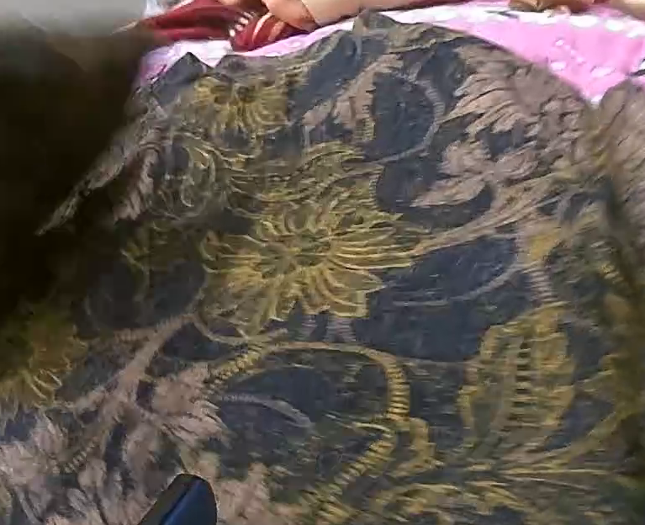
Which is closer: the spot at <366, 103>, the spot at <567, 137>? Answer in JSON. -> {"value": "spot at <567, 137>"}
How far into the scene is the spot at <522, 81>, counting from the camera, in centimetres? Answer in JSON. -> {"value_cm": 23.7}
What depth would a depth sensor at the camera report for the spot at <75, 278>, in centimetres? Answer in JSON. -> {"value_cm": 26.5}
